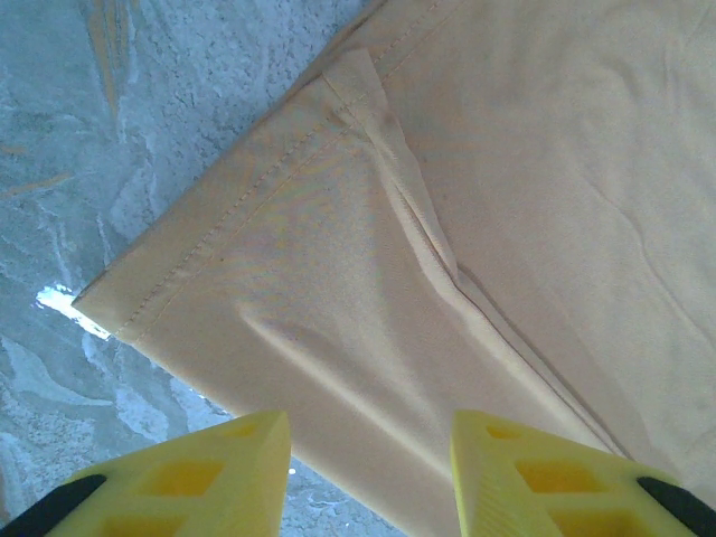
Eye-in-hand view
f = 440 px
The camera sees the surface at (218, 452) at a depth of 7.1 cm.
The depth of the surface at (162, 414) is 15.4 cm.
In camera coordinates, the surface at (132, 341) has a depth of 14.4 cm.
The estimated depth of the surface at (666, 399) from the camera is 21.8 cm.
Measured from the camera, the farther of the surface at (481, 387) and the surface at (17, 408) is the surface at (481, 387).
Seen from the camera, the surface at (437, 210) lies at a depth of 15.9 cm.
